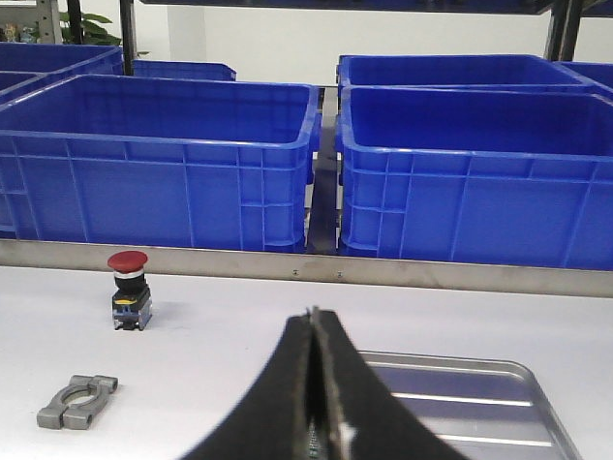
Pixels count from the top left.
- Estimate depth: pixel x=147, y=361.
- 44.9 centimetres
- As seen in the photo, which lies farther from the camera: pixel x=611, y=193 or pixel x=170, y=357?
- Pixel x=611, y=193
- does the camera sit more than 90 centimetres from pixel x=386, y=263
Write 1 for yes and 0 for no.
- 0
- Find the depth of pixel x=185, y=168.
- 55.8 centimetres
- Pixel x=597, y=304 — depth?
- 57.5 centimetres
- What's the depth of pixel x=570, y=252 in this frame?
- 58.0 centimetres
